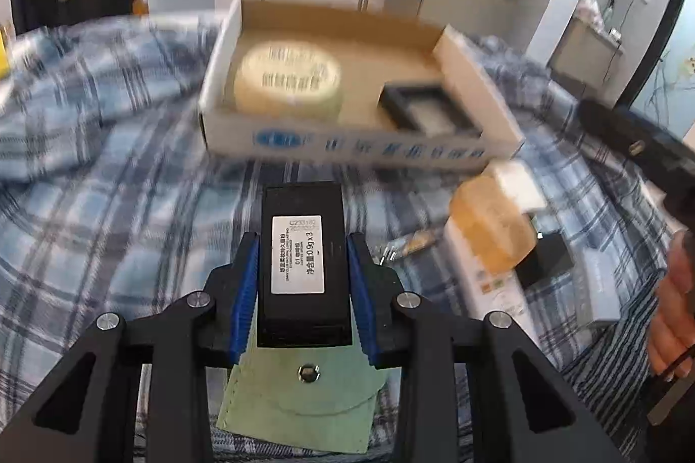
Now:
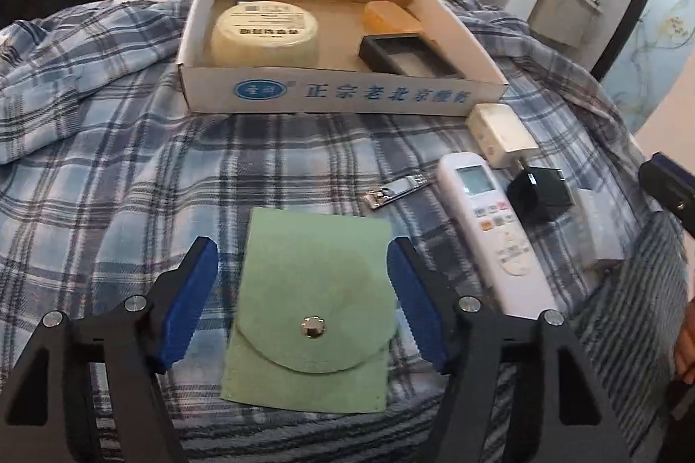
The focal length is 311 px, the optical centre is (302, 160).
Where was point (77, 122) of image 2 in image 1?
[97, 148]
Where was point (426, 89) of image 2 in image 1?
[441, 146]
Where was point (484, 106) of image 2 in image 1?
[498, 162]
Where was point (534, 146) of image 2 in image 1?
[544, 204]
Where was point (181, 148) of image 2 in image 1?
[198, 189]
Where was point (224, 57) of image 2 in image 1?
[246, 103]
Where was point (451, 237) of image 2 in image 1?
[450, 296]
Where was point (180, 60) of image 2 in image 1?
[202, 99]
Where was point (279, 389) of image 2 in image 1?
[271, 425]
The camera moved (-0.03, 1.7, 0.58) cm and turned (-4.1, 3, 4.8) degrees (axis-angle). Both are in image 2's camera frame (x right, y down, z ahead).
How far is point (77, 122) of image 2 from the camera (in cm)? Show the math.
Same point in image 1: (97, 148)
Lens distortion: too large to triangulate
Estimated depth ≈ 17.2 cm
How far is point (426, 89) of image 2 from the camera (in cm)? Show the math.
Same point in image 1: (441, 146)
Lens distortion: too large to triangulate
Estimated depth ≈ 19.5 cm
